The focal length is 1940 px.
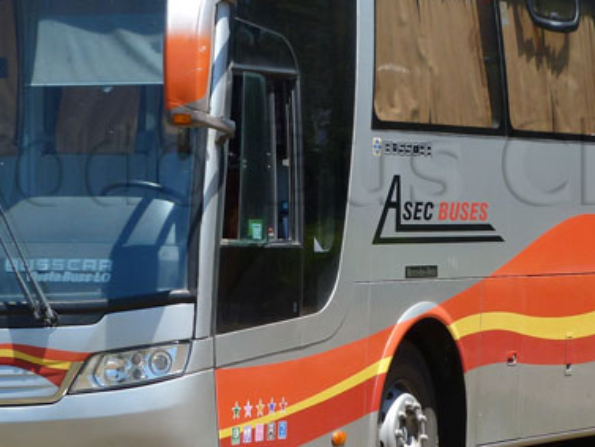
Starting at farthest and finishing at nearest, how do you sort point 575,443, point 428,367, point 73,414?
1. point 575,443
2. point 428,367
3. point 73,414

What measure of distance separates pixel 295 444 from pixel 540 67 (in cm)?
364

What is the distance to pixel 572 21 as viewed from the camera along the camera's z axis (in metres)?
13.1

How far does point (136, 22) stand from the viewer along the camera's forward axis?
31.6ft

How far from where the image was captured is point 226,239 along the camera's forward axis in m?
9.63

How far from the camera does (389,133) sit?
1103 centimetres

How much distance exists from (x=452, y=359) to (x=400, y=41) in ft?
6.51

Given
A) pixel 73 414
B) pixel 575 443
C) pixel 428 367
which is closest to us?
pixel 73 414

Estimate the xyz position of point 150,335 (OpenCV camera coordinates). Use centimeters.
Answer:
(-71, 54, 934)

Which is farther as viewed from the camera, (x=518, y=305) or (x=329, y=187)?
(x=518, y=305)

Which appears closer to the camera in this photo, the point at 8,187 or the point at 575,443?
the point at 8,187

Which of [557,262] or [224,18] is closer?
[224,18]

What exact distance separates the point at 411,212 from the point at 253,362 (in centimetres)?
184

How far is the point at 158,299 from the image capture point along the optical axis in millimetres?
9346

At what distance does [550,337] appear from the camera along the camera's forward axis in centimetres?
1279

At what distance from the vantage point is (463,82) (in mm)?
11784

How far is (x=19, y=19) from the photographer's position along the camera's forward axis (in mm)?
9771

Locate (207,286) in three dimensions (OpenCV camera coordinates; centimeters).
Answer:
(-44, 31, 948)

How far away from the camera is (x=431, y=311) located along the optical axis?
1143 centimetres

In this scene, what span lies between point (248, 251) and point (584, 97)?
13.5 feet

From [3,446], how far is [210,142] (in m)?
1.78

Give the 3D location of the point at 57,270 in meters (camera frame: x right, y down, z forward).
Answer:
(-1.16, 0.23, 9.40)

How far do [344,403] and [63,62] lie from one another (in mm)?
2460
